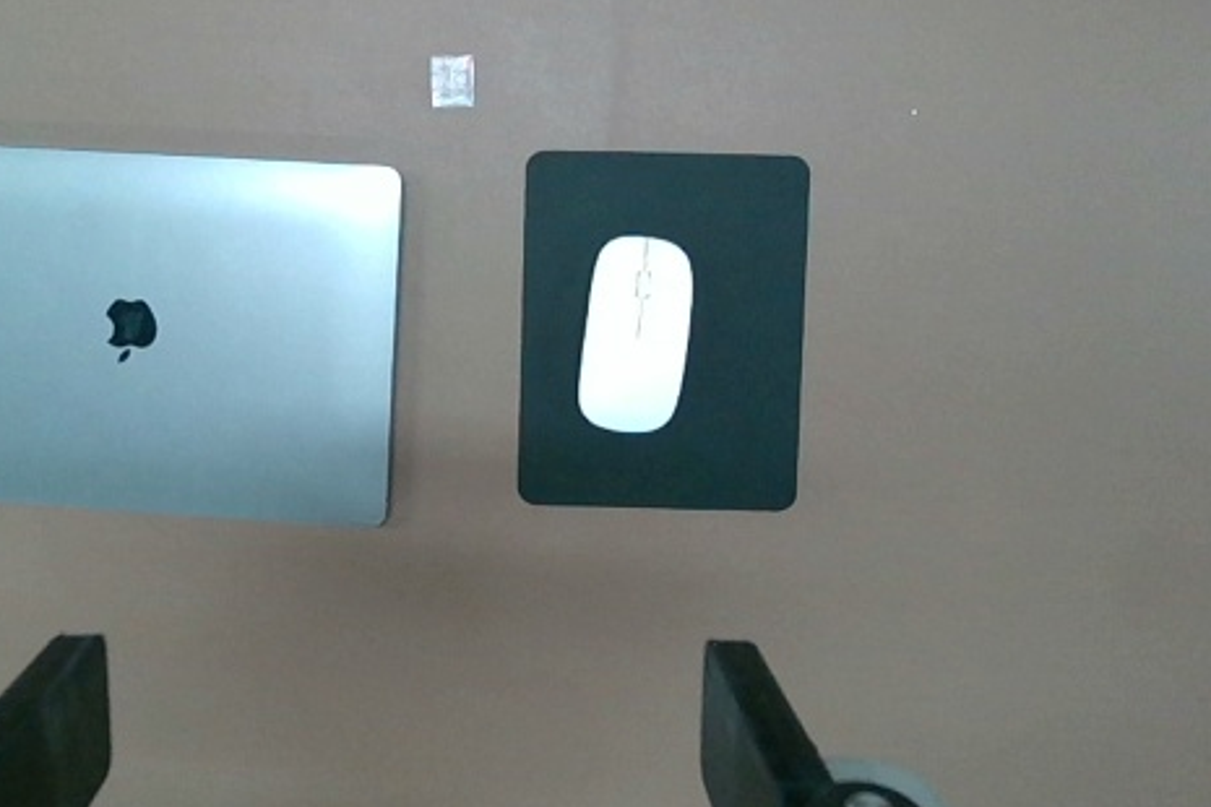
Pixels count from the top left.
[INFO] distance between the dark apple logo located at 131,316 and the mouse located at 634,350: 11.6 in
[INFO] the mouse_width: 2.3 in
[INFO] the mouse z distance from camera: 23.2 in
